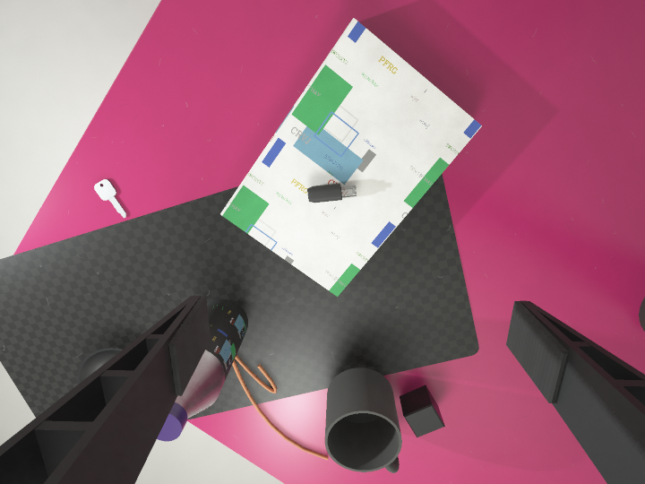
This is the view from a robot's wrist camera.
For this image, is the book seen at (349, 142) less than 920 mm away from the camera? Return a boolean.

True

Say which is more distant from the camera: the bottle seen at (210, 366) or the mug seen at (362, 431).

The more distant is the mug.

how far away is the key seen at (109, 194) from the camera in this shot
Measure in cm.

About 44.2 cm.

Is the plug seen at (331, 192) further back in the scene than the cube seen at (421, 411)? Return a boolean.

False

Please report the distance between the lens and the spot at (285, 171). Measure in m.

The spot at (285, 171) sits about 0.401 m away.

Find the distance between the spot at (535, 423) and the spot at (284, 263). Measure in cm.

Close to 39.3 cm.

